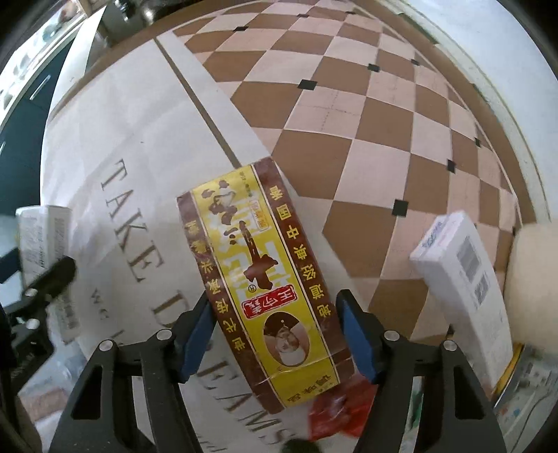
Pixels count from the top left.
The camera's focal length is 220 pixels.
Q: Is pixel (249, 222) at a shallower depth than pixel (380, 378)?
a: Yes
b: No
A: b
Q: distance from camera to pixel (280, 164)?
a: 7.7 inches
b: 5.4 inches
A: b
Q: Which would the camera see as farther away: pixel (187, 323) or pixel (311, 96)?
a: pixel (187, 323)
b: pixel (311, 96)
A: b
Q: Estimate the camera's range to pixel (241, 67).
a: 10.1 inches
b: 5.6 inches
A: b
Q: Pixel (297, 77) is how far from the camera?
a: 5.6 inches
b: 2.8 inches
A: a
